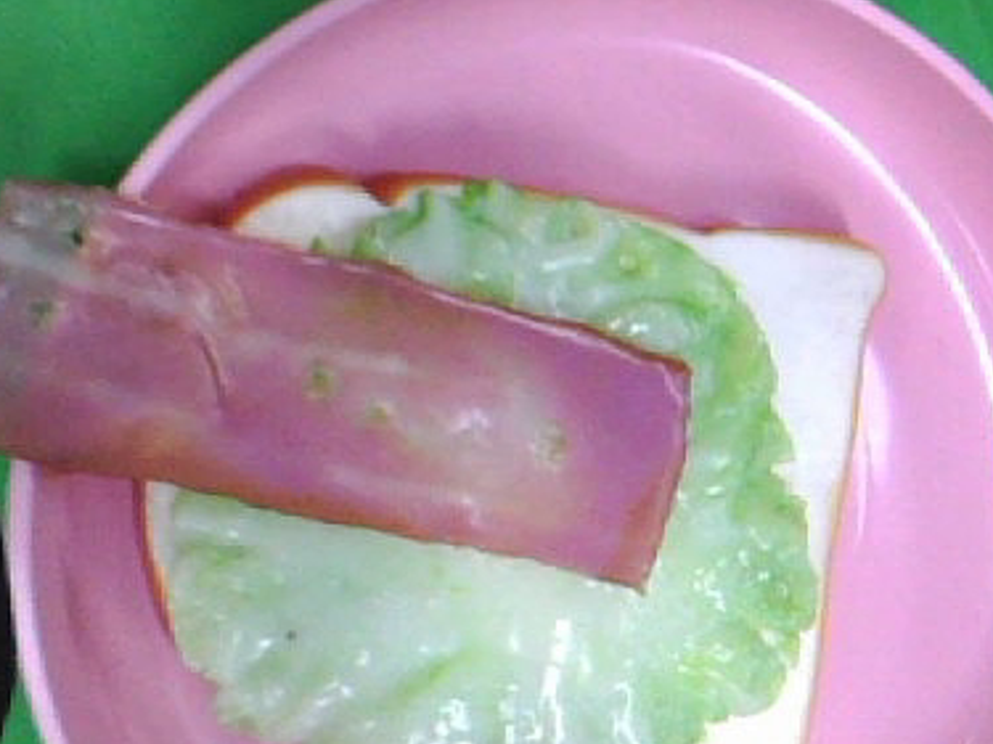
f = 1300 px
Relative to the jaws, the side-to-side position of the plate at (965, 213) is 9.3 centimetres to the right.
Relative to the jaws, the side-to-side position of the bacon strip at (316, 385) is 3.1 centimetres to the left.
Distance from the claw tips to the lettuce at (515, 673) is estimated at 12.1 centimetres.
In this image, the depth of the plate at (965, 213) is roughly 26.1 centimetres.
